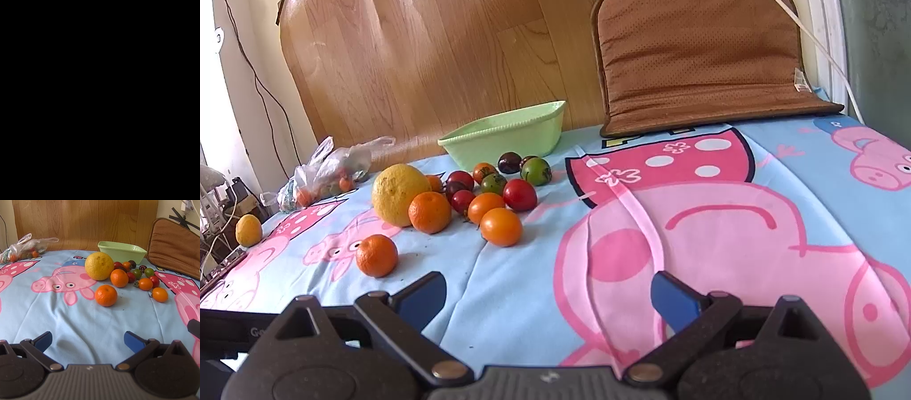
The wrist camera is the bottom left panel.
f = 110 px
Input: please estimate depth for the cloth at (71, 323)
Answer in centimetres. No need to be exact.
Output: 17 cm
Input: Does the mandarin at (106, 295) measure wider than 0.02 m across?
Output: Yes
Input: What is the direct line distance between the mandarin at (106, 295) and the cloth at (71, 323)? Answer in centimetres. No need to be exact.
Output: 7 cm
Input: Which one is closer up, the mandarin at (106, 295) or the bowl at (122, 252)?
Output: The mandarin
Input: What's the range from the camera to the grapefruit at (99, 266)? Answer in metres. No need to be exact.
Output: 0.23 m
